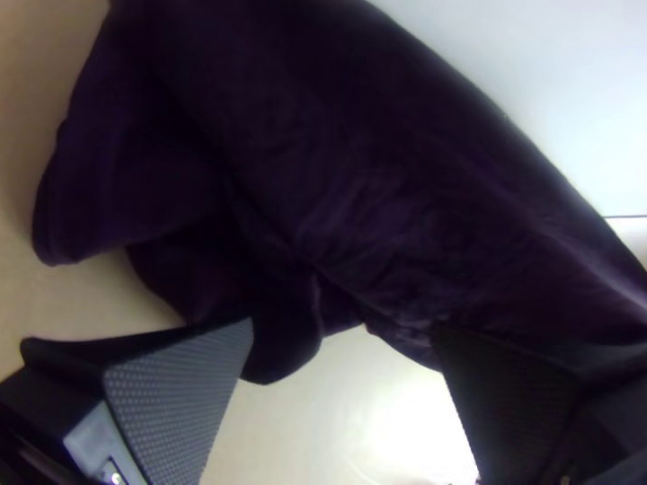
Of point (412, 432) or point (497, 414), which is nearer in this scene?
point (497, 414)

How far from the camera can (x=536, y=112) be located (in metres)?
0.492

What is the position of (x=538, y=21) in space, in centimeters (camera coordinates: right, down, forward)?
(32.0, -34.3, 29.3)

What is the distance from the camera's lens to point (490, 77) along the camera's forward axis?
456 millimetres

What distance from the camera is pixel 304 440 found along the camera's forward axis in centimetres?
22.1

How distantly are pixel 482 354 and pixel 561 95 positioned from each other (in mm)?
624

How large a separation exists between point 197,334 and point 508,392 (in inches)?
3.02

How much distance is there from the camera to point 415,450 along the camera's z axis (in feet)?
1.129

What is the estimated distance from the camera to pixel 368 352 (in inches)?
10.92

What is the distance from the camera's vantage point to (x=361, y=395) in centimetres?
27.0

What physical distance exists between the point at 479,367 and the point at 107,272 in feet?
0.557

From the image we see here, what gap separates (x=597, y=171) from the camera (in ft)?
1.875

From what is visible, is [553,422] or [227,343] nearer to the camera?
[553,422]

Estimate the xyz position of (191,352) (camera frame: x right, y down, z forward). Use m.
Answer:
(-0.032, 0.026, 0.066)

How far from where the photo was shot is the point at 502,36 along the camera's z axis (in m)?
0.355

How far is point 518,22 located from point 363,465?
639 mm

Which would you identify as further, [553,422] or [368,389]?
[368,389]

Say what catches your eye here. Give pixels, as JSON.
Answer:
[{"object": "shirt", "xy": [363, 180]}]
